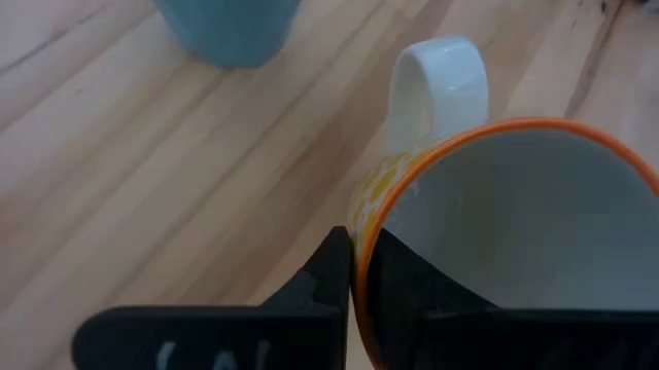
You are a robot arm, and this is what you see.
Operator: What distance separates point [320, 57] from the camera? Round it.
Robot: Depth: 21 centimetres.
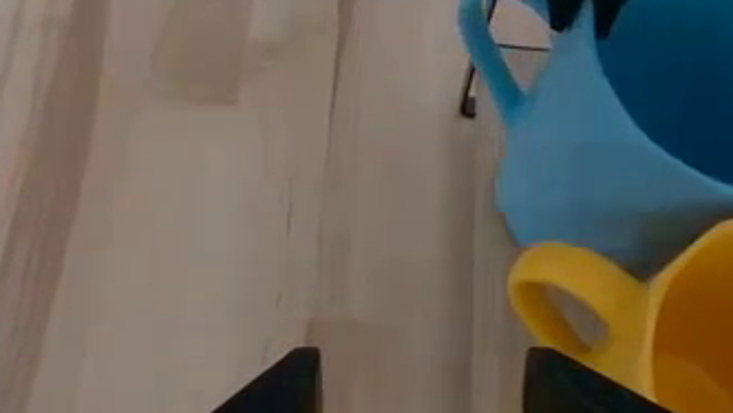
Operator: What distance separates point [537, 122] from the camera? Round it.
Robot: Depth: 24 centimetres.
